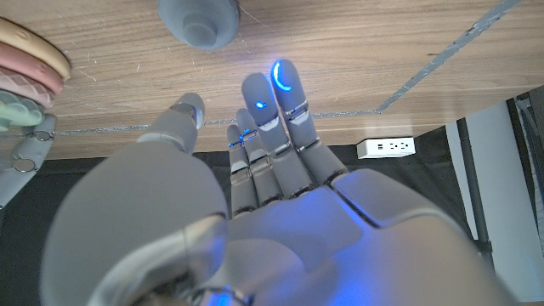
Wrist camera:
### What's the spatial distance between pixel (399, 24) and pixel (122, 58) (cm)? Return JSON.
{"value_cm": 28}

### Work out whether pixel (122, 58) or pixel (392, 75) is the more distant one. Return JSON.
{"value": "pixel (392, 75)"}

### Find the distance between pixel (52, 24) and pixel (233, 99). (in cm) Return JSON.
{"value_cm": 19}

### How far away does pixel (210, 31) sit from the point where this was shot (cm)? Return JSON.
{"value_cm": 15}

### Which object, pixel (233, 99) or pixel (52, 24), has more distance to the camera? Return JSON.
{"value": "pixel (233, 99)"}

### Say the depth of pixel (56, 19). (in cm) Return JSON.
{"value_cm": 16}

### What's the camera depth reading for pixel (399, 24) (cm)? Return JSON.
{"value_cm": 18}

